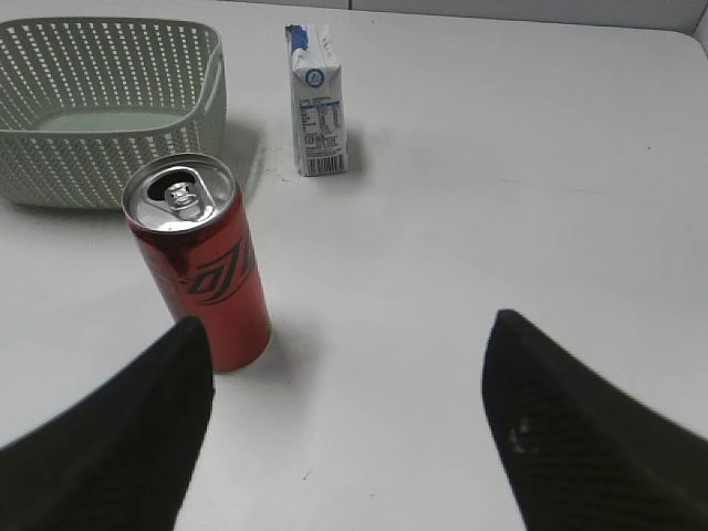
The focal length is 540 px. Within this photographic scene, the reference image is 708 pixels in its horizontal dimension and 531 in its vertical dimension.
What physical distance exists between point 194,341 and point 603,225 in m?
0.413

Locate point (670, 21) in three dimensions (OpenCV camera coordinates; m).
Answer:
(0.382, -0.273, 0.664)

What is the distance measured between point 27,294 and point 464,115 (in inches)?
16.36

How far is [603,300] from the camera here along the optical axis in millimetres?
395

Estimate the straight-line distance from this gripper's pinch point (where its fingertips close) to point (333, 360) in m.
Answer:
0.248

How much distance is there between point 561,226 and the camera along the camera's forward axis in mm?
445

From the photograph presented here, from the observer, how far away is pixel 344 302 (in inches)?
15.55

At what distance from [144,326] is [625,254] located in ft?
1.191

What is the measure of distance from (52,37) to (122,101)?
7.8cm

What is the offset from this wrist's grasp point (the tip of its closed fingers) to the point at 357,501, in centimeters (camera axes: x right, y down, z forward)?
(0.2, 11.7, 18.3)

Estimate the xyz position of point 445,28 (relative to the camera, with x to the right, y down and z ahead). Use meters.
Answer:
(0.109, -0.267, 0.670)

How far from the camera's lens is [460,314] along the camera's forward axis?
38.7 cm

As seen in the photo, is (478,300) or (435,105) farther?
(435,105)

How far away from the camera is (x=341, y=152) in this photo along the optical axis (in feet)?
1.552

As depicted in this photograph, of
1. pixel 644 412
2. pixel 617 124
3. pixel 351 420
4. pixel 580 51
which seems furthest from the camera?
pixel 580 51

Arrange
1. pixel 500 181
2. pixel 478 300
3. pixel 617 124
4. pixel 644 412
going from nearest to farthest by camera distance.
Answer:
pixel 644 412, pixel 478 300, pixel 500 181, pixel 617 124

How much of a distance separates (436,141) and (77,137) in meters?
0.307

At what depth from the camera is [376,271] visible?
1.359 feet

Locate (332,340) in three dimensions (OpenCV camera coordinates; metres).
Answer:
(-0.017, 0.065, 0.374)

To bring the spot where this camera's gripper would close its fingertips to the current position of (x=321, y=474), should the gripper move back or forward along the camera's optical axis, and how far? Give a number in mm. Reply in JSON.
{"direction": "forward", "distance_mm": 193}

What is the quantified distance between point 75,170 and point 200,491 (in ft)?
0.790

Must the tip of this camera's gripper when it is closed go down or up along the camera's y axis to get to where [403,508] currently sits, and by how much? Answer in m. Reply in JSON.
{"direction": "down", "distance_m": 0.120}

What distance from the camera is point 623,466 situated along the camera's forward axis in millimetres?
68

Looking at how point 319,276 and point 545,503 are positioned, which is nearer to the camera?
point 545,503

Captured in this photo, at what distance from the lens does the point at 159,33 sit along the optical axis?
1.626 feet

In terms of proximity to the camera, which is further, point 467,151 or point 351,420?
point 467,151

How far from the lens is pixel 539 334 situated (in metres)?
0.108
